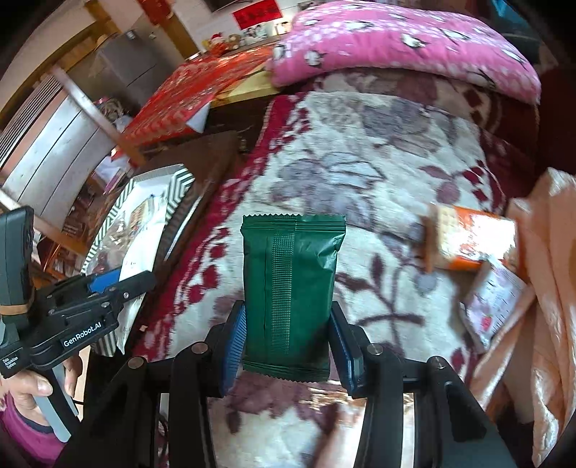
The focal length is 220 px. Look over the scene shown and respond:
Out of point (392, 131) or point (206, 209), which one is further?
point (206, 209)

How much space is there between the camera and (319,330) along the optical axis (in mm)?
101

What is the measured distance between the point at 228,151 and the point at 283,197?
183 millimetres

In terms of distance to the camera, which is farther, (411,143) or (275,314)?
(411,143)

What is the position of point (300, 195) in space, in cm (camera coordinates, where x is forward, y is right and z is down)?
(23.6, 1.7, -5.7)

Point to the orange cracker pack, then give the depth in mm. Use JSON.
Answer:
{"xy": [475, 237], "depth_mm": 144}

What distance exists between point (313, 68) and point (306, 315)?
0.423 meters

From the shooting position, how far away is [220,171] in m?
0.340

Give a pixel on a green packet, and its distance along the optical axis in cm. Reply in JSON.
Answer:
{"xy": [292, 284], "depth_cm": 10.2}

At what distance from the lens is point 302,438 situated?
5.37 inches

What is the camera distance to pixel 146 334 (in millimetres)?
258

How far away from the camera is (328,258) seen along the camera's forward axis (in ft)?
0.326

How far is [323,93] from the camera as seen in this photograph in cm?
31.4

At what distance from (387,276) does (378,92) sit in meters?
0.322

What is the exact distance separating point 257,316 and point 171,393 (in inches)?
2.36

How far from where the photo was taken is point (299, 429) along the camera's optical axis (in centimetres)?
14.2

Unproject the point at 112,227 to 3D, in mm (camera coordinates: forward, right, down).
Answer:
(277, -278, -33)

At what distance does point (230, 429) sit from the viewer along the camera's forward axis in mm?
154

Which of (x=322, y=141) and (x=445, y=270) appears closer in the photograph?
(x=445, y=270)

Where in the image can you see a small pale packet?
[492, 302]
